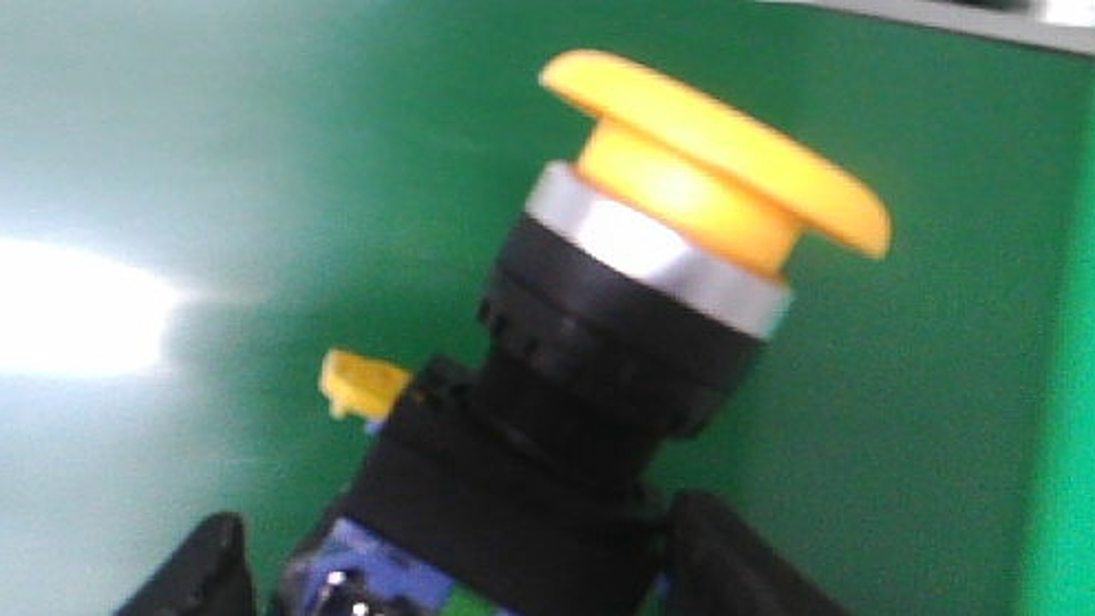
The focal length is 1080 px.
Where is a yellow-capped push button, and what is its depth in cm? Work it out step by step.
Location: (683, 157)
Opposite edges: (680, 229), (738, 113)
Apparent span = sqrt((738 - 680)^2 + (229 - 113)^2) = 130 px
Real span: about 1.2 cm
Distance from the camera = focal length * real span / apparent span = 1080 * 1.2 / 130 = 10.0 cm
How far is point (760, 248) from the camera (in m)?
0.105
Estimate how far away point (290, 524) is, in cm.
19.5
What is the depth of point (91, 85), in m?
0.191
